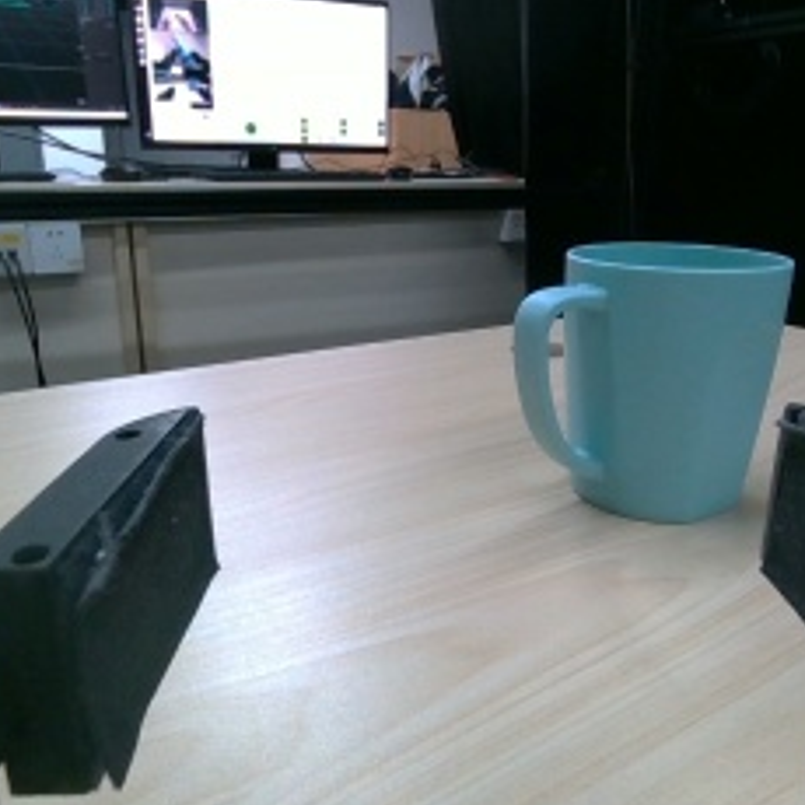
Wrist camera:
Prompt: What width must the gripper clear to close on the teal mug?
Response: Something like 9.8 centimeters.

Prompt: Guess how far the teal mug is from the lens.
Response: 27.4 centimeters, roughly.

